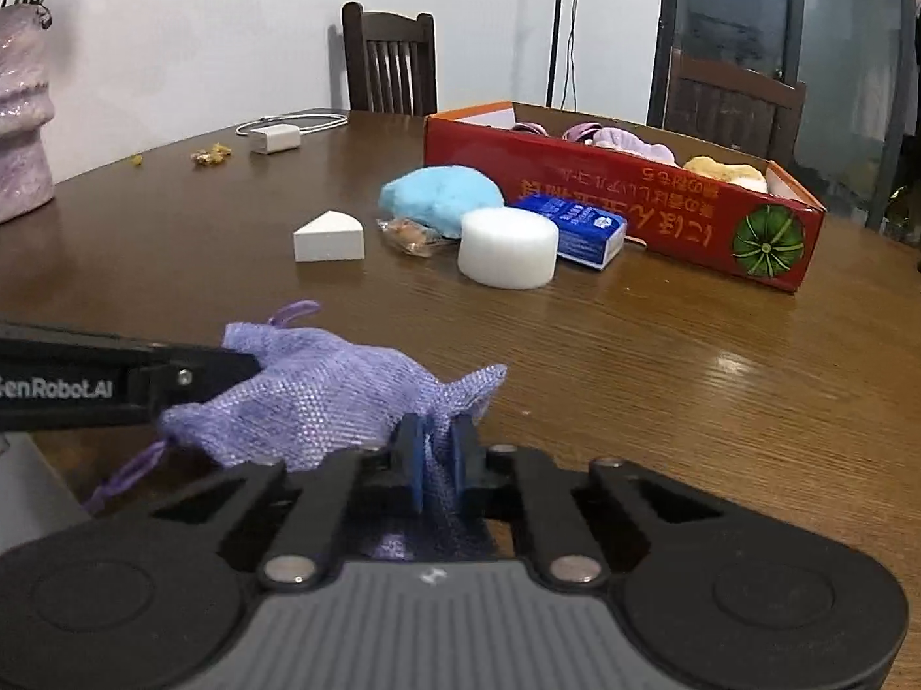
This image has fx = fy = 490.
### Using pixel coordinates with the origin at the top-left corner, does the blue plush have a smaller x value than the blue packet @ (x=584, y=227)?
Yes

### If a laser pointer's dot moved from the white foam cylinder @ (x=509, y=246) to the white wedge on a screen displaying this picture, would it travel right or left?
Left

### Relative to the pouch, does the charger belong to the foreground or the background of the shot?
The background

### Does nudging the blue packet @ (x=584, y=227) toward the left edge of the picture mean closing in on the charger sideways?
Yes

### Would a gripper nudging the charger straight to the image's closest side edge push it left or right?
Left

